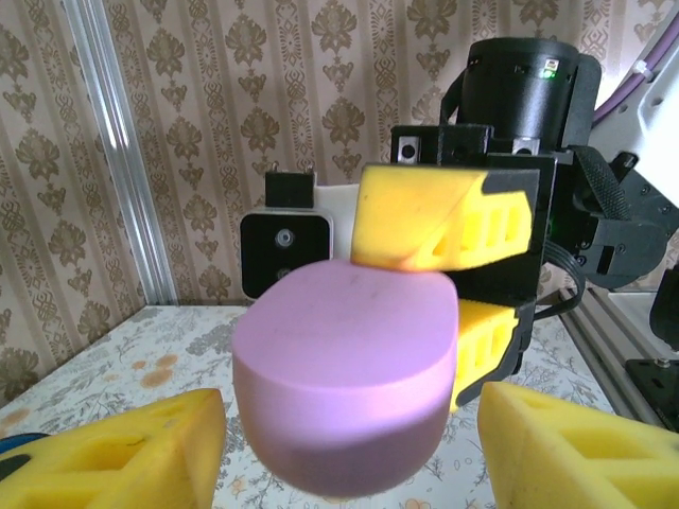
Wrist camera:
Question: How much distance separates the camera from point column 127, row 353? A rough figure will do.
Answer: 61 centimeters

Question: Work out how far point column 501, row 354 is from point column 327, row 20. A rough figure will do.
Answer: 61 centimeters

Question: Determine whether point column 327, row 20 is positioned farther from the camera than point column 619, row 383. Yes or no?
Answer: Yes

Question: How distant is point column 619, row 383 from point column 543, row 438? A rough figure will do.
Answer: 47 centimeters

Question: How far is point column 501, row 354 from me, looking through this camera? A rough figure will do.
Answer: 14 centimeters

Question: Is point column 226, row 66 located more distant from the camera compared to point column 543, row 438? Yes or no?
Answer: Yes

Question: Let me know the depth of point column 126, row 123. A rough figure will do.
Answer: 71 centimeters

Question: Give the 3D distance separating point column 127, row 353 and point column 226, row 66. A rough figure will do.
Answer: 47 centimeters

